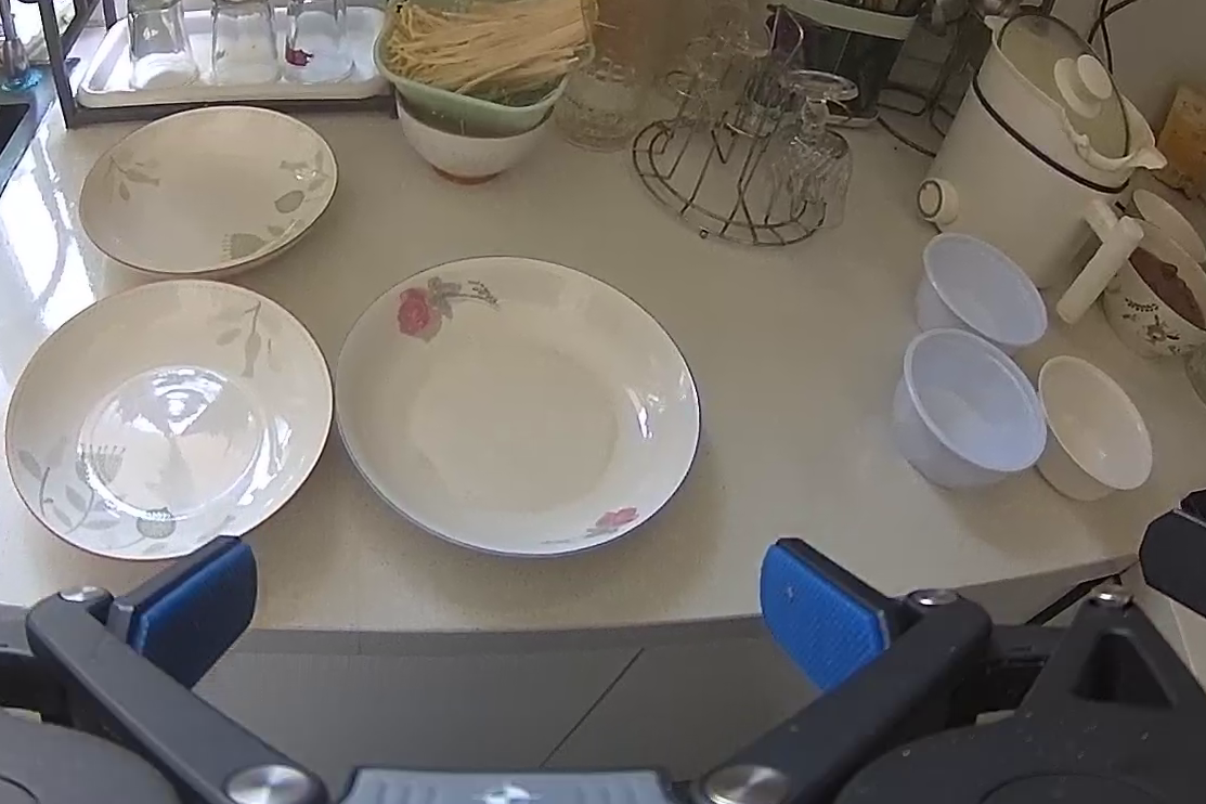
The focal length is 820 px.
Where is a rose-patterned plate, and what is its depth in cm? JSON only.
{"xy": [518, 401], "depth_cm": 47.4}
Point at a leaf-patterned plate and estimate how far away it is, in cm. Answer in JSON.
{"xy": [171, 417], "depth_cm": 43.5}
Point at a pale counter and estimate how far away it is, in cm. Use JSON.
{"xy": [783, 350], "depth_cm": 54.0}
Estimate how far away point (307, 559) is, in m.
0.397
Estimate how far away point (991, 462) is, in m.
0.468
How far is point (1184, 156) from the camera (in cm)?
84.6
